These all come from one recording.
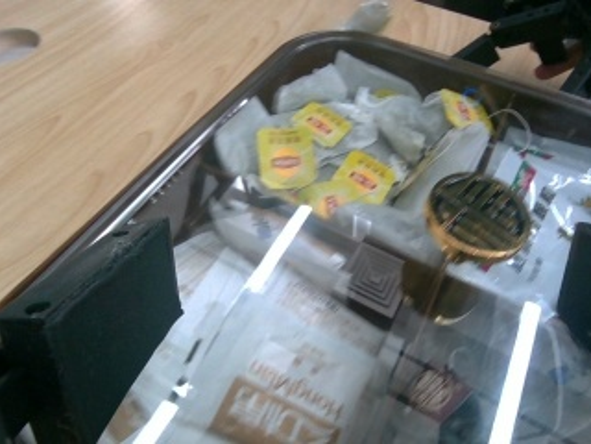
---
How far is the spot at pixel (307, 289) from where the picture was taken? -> about 16.6 cm
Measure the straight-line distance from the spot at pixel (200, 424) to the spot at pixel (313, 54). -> about 19.8 cm
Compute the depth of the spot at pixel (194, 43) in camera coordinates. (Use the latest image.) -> about 33.8 cm
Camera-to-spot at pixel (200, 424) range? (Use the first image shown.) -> about 13.6 cm
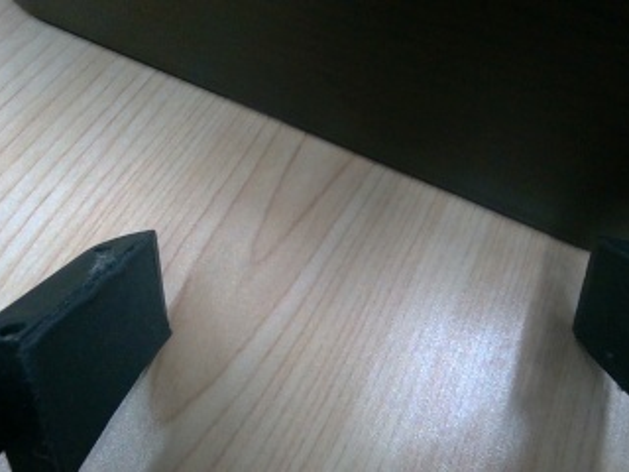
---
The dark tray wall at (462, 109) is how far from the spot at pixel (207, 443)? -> about 8.4 cm
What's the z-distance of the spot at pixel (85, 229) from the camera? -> about 10.7 cm
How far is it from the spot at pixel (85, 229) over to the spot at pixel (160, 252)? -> about 2.1 cm
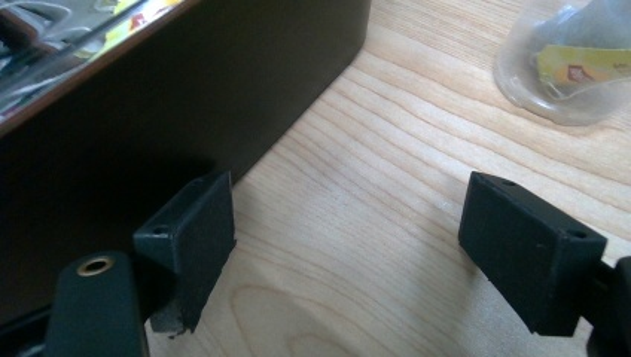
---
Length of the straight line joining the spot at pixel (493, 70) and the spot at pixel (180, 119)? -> about 13.0 cm
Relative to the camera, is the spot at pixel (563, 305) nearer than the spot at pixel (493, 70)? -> yep
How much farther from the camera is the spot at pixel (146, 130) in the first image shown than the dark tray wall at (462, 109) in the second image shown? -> 19.5 cm
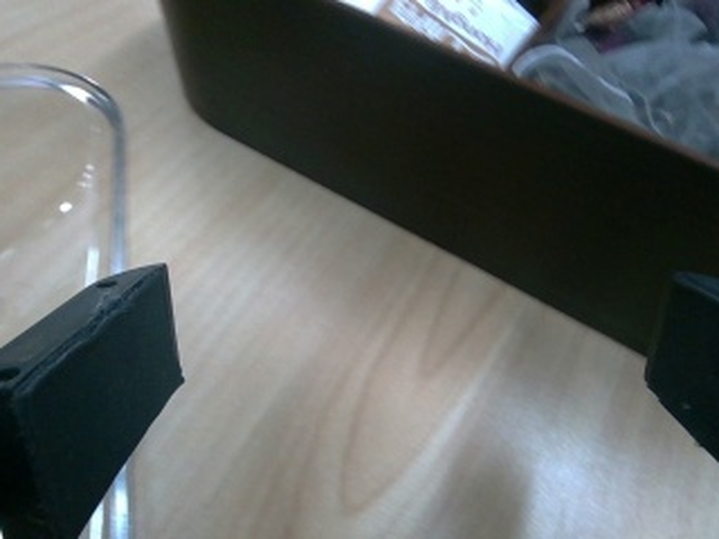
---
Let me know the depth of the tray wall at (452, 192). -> about 13.3 cm
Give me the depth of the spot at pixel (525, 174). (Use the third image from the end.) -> about 8.9 cm
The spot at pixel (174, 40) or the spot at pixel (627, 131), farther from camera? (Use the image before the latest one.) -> the spot at pixel (627, 131)
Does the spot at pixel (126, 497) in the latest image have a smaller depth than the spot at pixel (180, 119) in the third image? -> nope
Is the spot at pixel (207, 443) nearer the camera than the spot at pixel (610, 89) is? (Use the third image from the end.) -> nope
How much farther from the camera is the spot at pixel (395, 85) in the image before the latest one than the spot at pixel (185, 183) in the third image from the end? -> 2.3 cm
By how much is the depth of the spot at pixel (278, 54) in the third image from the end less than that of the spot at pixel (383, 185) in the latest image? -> 5.0 cm
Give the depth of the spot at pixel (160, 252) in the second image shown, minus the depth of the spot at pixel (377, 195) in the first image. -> -9.1 cm
